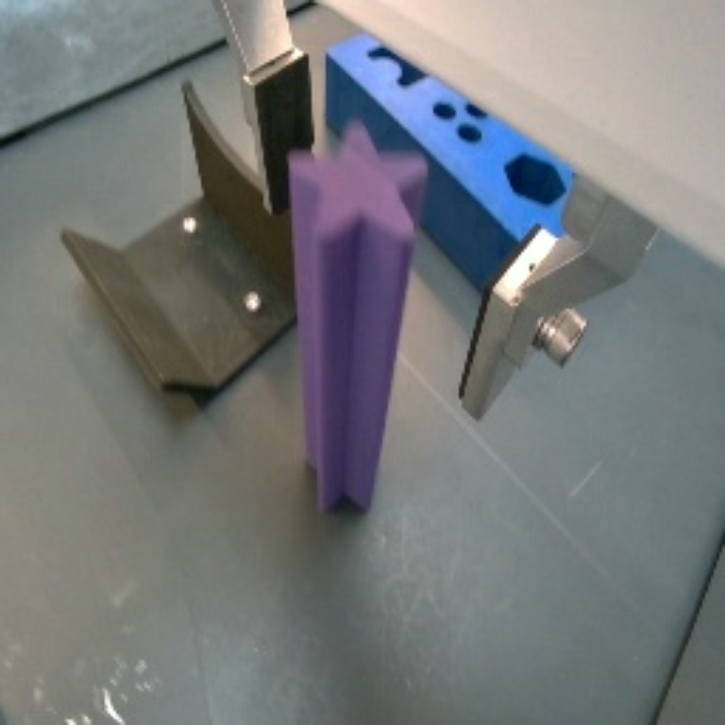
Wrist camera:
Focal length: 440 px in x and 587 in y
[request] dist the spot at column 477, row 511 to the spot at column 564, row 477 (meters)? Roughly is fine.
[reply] 0.06 m
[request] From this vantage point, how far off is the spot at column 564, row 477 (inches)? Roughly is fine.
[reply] 10 in
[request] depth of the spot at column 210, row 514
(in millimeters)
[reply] 239 mm
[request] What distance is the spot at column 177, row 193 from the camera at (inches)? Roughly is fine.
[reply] 14 in
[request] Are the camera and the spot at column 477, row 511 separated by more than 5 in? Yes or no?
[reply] yes
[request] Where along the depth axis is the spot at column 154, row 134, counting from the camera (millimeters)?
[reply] 385 mm
